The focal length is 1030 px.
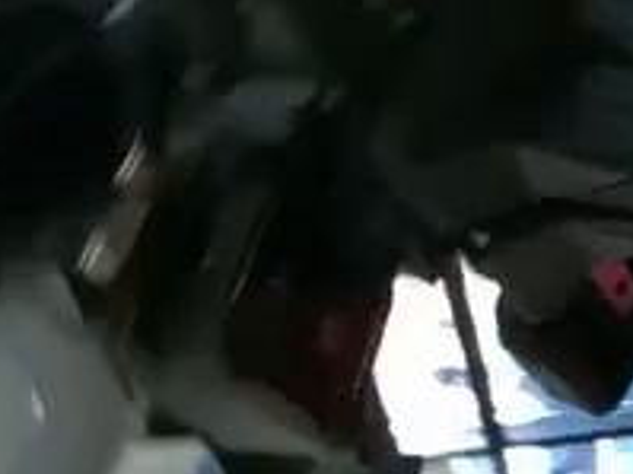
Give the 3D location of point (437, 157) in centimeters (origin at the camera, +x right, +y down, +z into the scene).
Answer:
(2.2, -1.4, 18.1)

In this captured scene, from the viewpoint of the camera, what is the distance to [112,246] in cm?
21.2

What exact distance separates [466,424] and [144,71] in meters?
4.315

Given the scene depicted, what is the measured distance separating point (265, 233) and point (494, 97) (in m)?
0.054

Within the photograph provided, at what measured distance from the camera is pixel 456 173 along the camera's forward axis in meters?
0.183

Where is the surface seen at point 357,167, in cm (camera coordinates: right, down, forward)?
(0.9, -1.4, 20.9)

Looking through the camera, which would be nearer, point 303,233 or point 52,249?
point 303,233

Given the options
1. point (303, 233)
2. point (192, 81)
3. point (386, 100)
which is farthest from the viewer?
point (192, 81)

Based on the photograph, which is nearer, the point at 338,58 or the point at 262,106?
the point at 338,58

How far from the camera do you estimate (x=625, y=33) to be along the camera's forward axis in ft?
0.592

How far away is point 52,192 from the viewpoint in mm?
241

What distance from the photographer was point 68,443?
3.881 meters

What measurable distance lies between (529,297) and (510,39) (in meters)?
0.059

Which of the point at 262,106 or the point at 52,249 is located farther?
the point at 52,249

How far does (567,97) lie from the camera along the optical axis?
0.594 ft

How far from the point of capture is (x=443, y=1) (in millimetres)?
183

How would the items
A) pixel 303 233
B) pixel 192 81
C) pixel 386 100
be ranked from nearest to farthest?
pixel 386 100 → pixel 303 233 → pixel 192 81

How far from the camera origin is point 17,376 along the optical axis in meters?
3.708

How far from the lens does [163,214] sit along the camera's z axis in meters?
0.211

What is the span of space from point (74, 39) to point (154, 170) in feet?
0.156

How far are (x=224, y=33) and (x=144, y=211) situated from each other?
2.02 inches

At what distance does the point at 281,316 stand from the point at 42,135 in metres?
0.069

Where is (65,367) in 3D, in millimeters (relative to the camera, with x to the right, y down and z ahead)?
(-900, 488, 3968)
